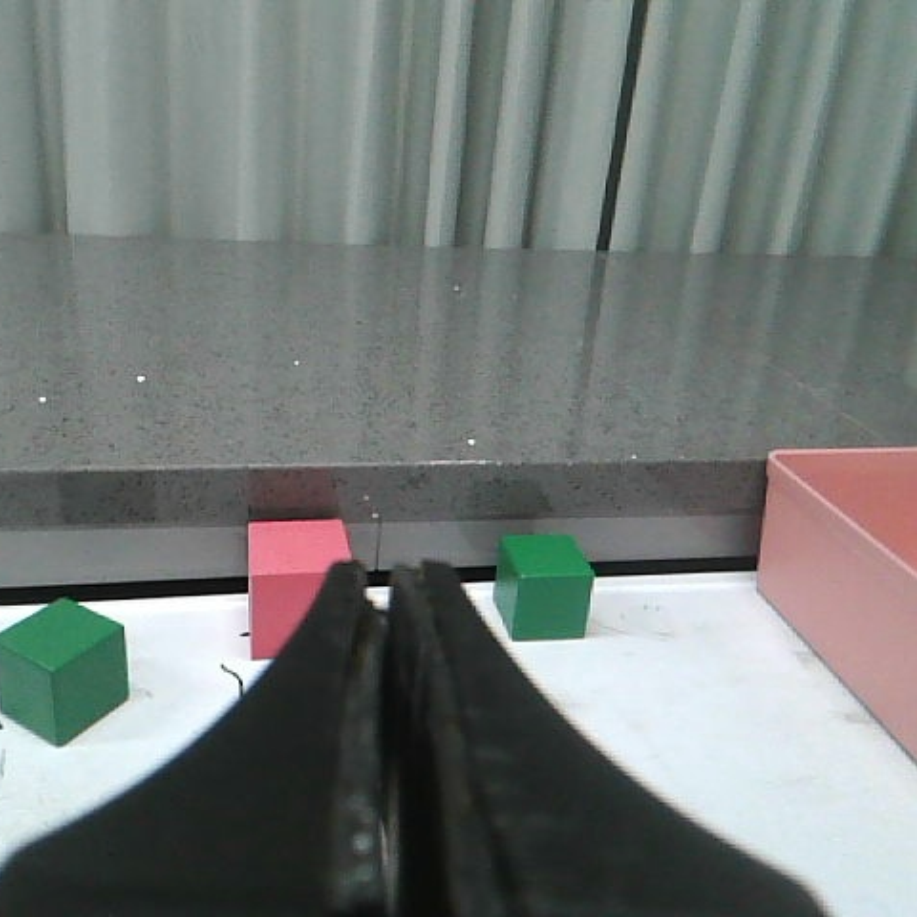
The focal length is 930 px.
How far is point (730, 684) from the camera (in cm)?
55.8
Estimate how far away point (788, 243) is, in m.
1.252
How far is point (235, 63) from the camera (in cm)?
104.8
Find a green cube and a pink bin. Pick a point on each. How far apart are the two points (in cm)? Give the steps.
Green cube: pixel (62, 660), depth: about 46.9 cm
Pink bin: pixel (916, 625), depth: about 49.5 cm
Difference in the image plane: about 43.8 cm
Depth difference = 49.5 - 46.9 = 2.6 cm
Total distance = sqrt(difference in the image plane^2 + depth difference^2) = sqrt(43.8^2 + 2.6^2) = 43.9 cm
